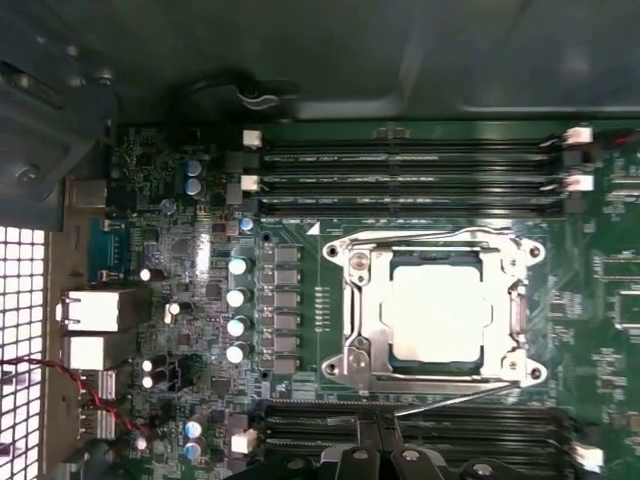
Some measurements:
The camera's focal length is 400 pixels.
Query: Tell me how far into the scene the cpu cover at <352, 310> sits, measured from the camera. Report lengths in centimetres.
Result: ~18.6 cm
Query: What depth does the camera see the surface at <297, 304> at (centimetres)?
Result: ~18.8 cm
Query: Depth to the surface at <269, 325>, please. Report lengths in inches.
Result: ~7.5 in
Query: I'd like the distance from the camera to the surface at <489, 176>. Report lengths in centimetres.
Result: ~18.5 cm
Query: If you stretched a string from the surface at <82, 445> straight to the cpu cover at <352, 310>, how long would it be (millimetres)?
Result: ~139 mm
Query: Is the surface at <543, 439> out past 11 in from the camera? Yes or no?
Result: No
